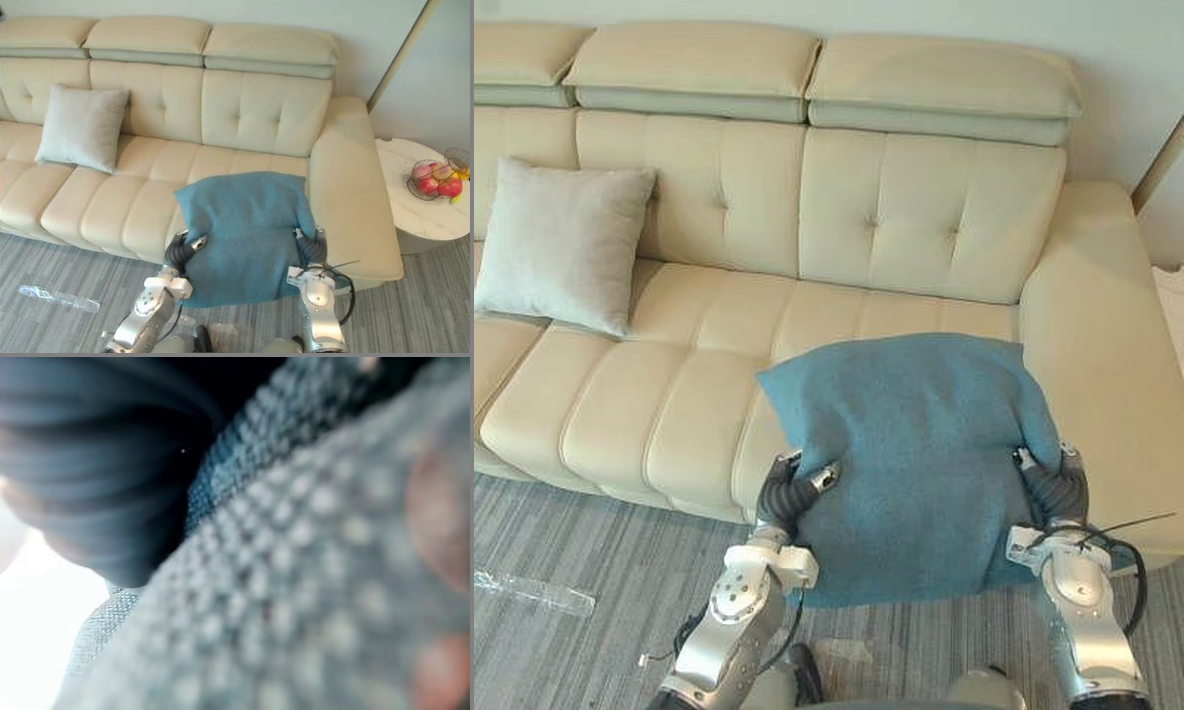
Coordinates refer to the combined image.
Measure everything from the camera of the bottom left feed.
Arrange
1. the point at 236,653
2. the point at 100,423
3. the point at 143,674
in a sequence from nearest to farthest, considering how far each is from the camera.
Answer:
the point at 100,423
the point at 236,653
the point at 143,674

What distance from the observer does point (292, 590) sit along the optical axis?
6.4 cm

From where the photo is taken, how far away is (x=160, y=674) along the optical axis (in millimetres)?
75

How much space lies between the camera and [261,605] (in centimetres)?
6.7

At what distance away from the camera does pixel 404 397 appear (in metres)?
0.059

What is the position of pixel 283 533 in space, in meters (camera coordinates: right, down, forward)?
(0.017, -0.003, 0.069)

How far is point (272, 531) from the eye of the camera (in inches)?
2.81

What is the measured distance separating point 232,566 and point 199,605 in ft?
0.054

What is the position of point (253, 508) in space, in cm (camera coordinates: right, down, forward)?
(0.9, -1.2, 7.6)

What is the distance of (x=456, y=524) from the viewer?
0.166 feet

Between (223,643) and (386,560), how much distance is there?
0.050 m

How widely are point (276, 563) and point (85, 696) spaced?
6.9cm

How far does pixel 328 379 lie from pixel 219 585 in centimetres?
5.9

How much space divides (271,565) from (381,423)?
0.051 metres

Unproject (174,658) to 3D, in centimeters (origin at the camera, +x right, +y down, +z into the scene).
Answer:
(-1.6, 3.3, 6.3)

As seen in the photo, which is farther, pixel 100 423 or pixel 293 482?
pixel 293 482

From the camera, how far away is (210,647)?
0.064 metres

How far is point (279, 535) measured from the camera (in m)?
0.070

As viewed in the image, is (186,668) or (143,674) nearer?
(186,668)

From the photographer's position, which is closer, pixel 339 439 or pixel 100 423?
pixel 100 423

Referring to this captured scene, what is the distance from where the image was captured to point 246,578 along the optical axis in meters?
0.071

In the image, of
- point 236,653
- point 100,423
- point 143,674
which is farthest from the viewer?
point 143,674

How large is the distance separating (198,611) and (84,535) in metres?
0.040
